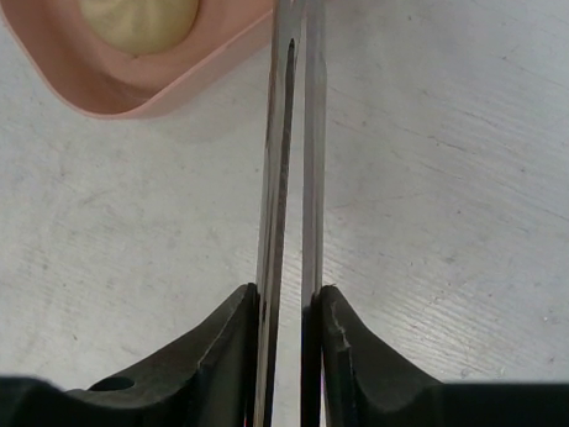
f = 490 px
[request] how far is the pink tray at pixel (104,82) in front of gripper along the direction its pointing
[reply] 14.5 centimeters.
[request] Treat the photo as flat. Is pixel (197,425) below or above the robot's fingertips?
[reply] In the photo, pixel (197,425) is below the robot's fingertips.
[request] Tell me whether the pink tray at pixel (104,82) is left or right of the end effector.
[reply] For the pink tray at pixel (104,82), it's left.
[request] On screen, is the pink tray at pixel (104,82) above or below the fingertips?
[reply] The pink tray at pixel (104,82) appears above the fingertips in the picture.
